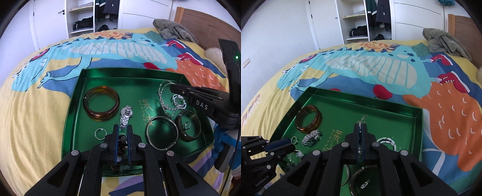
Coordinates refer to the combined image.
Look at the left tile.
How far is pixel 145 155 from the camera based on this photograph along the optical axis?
0.196ft

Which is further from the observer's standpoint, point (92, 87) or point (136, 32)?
point (136, 32)

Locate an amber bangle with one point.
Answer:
(100,103)

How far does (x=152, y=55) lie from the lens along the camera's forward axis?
0.340 m

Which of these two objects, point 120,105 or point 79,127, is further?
point 120,105

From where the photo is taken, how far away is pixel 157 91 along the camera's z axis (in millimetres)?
223

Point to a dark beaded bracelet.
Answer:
[122, 143]

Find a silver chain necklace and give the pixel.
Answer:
[163,93]

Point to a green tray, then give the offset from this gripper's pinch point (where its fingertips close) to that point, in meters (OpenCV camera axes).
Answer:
[105, 70], offset (-0.043, -0.115, 0.090)

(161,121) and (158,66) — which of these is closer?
(161,121)

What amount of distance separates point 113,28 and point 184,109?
157.2 cm

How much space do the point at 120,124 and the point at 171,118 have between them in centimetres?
11.4

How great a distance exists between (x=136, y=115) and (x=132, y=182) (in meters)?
0.125

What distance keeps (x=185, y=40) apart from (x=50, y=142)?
2.675 feet

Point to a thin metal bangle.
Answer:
[161, 132]

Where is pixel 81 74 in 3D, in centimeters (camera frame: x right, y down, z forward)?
(-9.9, -6.8, 19.7)

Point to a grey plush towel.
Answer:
(174, 30)

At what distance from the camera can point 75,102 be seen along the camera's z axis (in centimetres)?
16.6

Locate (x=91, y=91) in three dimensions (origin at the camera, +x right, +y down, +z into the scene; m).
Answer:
(-0.067, -0.024, 0.192)

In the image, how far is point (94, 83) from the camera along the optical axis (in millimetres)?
221

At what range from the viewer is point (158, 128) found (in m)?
0.167

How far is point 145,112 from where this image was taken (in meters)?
0.186

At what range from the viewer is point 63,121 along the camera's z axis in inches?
6.07
